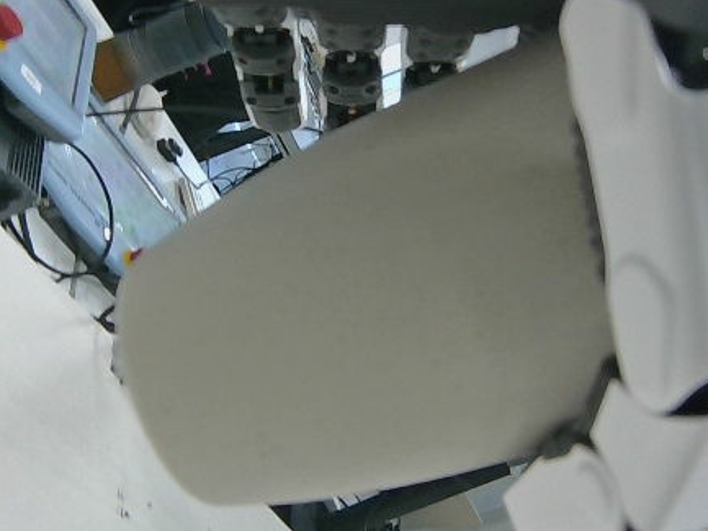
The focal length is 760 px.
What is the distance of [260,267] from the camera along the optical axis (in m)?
0.119

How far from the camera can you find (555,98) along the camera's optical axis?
103 millimetres

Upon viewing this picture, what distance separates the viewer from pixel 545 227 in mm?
105

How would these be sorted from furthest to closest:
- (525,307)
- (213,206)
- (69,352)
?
(69,352)
(213,206)
(525,307)

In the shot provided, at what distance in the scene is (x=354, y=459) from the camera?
12.1 centimetres

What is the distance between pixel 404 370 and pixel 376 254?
1.8cm

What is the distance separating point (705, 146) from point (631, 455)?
1.53 inches

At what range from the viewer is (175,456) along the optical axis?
131 mm

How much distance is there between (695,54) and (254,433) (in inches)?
3.40

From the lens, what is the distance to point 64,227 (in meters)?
0.758

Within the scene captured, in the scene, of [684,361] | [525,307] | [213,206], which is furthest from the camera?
[213,206]

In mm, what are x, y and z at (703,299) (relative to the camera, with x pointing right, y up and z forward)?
(34, -3, 74)

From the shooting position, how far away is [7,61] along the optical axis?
582 millimetres

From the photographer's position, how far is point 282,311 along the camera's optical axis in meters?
0.118

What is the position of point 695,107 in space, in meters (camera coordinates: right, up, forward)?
(0.032, 0.015, 0.069)

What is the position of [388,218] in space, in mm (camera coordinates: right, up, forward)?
(5, 7, 111)

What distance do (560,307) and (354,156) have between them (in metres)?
0.038

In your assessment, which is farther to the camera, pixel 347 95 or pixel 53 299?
pixel 53 299

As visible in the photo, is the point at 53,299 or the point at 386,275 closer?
the point at 386,275

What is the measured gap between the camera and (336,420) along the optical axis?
11.9 cm

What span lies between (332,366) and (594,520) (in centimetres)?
4.2

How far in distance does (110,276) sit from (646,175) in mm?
775

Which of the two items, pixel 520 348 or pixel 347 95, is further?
pixel 347 95
